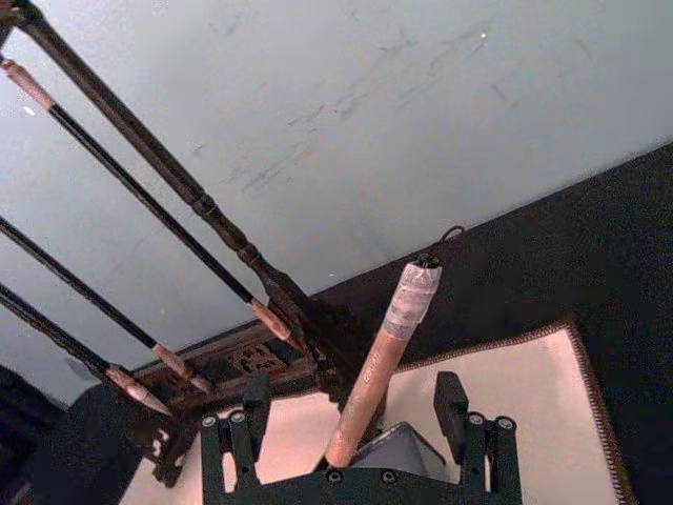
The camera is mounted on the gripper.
Query: Could you figure out which of the surface at (617, 119) and the handle seen at (389, 337) is farther away?
Result: the surface at (617, 119)
Query: Could you figure out which of the surface at (464, 218) and the surface at (68, 382) is farther away?
Result: the surface at (68, 382)
Query: What distance is there between the surface at (464, 218) and the handle seen at (389, 337)? Roughly is fine.
Result: 11 inches
Query: How far does the surface at (468, 320) lie from the point of view of this shot? Roughly is fine.
Result: 13 inches
Query: I want to know how far the surface at (564, 98) is from the camera. Roughly is fine.
Result: 13 inches
Query: What's the range from the camera to the surface at (385, 48)? Roughly is fine.
Result: 13 inches
Query: The surface at (68, 382) to the surface at (385, 48), how far? Roughly is fine.
Result: 37 inches
